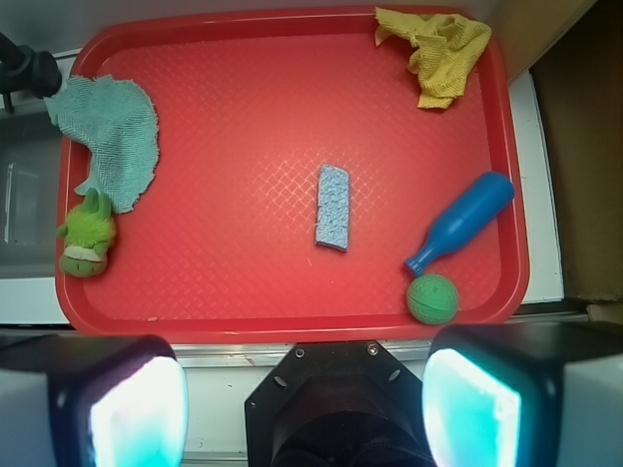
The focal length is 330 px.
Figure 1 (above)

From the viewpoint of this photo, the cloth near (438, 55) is 29.7 centimeters away.
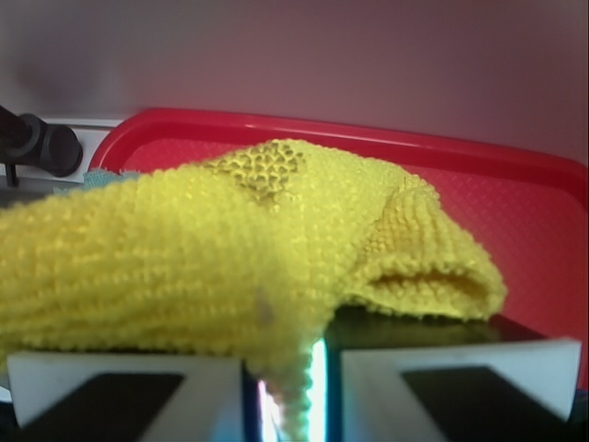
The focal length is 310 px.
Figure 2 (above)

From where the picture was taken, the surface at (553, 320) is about 21.1 centimeters away.
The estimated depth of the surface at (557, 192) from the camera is 23.1 centimeters.
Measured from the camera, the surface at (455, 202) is 23.1 centimeters away.
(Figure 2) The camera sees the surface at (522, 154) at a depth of 23.4 centimeters.
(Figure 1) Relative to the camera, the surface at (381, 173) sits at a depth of 30.0 centimeters.
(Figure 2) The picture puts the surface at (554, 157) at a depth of 23.2 centimeters.
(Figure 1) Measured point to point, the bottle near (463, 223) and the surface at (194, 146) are 24.6 centimeters apart.
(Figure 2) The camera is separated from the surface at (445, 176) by 23.7 centimeters.
